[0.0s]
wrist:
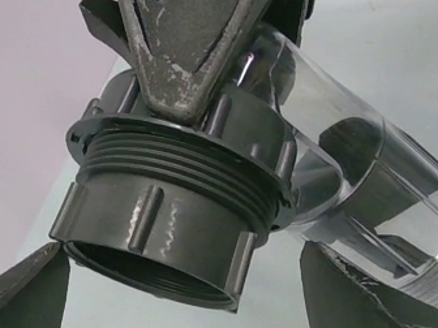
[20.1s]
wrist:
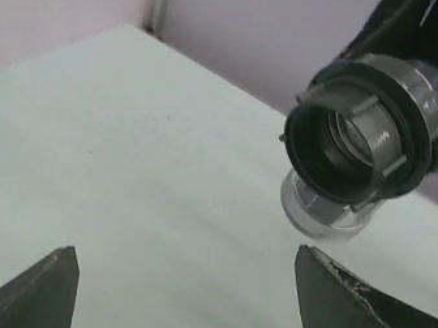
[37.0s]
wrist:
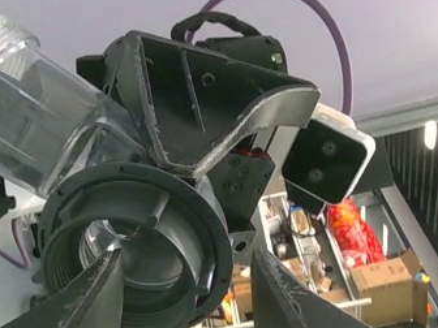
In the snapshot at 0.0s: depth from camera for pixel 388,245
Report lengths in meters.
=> The image puts pixel 388,245 at a depth of 0.171 meters.
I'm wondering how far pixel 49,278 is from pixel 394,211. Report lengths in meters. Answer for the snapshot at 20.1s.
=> distance from pixel 394,211 to pixel 49,278 is roughly 0.699 meters
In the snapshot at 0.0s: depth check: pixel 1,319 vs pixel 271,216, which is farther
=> Between pixel 1,319 and pixel 271,216, the greater distance from the camera belongs to pixel 271,216.
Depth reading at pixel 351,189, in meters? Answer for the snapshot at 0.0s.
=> The image puts pixel 351,189 at a depth of 0.166 meters.
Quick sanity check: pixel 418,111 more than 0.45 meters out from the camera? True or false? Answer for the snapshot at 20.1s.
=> False.
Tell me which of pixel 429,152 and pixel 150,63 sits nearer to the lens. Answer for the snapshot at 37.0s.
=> Of pixel 429,152 and pixel 150,63, the lower depth value goes to pixel 150,63.
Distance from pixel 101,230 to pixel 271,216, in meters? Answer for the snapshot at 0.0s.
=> The estimated distance from pixel 101,230 to pixel 271,216 is 0.045 meters.
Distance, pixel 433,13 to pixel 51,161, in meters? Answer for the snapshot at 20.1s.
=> The straight-line distance between pixel 433,13 and pixel 51,161 is 0.470 meters.
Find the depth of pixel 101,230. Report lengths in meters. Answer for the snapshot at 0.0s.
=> In camera coordinates, pixel 101,230 has a depth of 0.117 meters.
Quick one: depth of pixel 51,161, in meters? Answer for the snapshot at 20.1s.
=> Pixel 51,161 is at a depth of 0.624 meters.
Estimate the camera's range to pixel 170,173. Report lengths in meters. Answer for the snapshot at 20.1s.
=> The estimated depth of pixel 170,173 from the camera is 0.672 meters.
